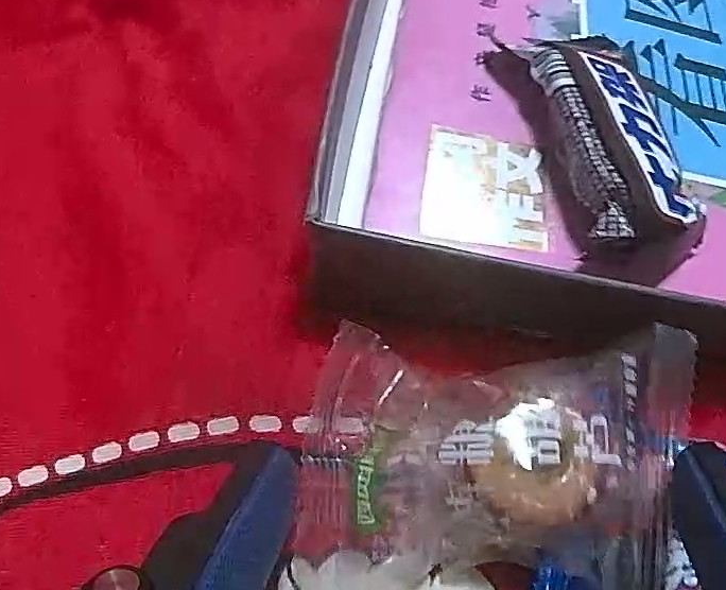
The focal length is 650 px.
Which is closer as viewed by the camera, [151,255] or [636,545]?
[636,545]

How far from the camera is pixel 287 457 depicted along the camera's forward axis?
0.371ft

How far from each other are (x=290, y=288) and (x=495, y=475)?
0.06 m

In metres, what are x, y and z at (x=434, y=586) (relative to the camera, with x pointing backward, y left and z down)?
(-0.126, -0.013, 0.060)

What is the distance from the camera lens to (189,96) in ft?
0.55

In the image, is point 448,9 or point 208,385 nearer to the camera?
point 208,385

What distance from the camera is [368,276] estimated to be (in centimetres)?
13.6

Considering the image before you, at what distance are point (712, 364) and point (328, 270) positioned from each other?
0.10 meters

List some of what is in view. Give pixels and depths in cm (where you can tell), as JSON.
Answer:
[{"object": "clear-wrapped round pastry", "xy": [512, 457]}, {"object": "dark chocolate bar", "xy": [609, 150], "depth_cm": 14.5}]

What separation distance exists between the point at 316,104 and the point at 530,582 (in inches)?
5.01

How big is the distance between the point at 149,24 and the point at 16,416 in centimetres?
11.6

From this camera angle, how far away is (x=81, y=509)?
4.71 inches

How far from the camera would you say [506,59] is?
0.585ft

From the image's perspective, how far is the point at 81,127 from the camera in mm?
160

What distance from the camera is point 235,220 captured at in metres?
0.15

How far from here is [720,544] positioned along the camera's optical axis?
0.08m

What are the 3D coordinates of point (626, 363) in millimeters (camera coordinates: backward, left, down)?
(-128, -55, 15)

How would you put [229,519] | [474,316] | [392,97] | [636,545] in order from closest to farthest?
[229,519] < [636,545] < [474,316] < [392,97]
